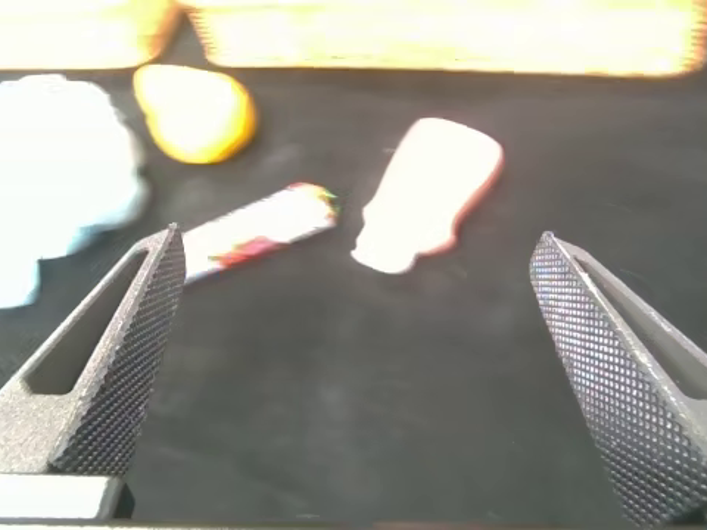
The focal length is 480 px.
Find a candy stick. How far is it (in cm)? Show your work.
Position in the image: (259, 233)
Opposite edges: (247, 205), (265, 251)
Size in the image = √((265 - 247)² + (251 - 205)²) = 49 px
True size ≈ 3.7 cm
Depth = focal length · true size / size in the image = 480 · 3.7 / 49 = 36.2 cm
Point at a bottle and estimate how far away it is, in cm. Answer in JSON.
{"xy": [433, 192], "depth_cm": 31.1}
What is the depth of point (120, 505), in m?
0.062
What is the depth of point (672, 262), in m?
0.273
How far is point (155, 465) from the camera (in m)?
0.285
